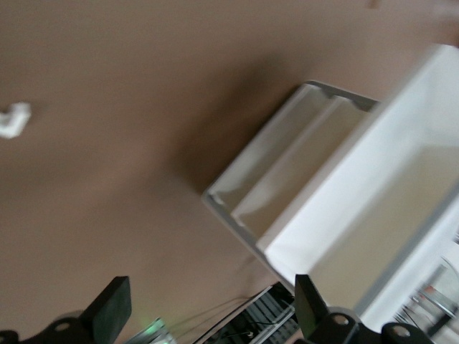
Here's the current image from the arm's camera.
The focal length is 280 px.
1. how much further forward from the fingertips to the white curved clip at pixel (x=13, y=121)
about 9.1 centimeters
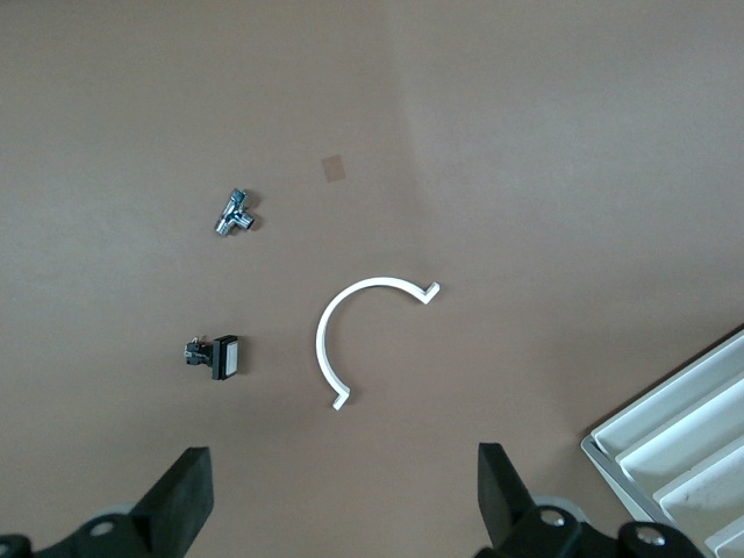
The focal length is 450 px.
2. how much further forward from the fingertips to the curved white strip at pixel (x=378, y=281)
about 39.0 centimeters
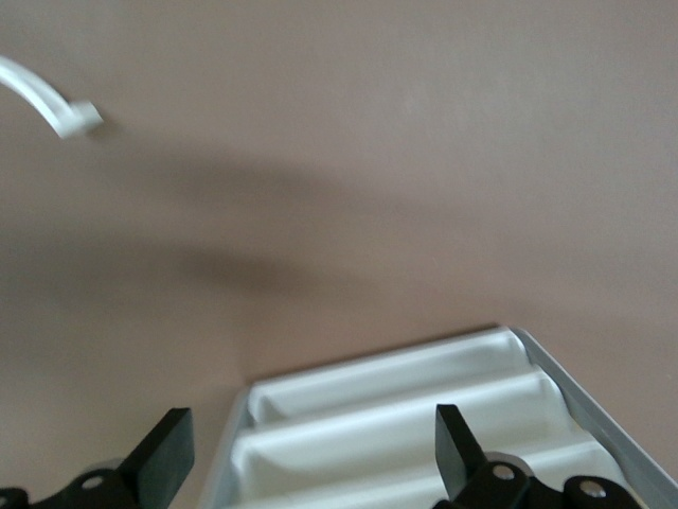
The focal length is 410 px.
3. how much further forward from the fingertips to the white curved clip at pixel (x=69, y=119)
about 15.2 centimeters
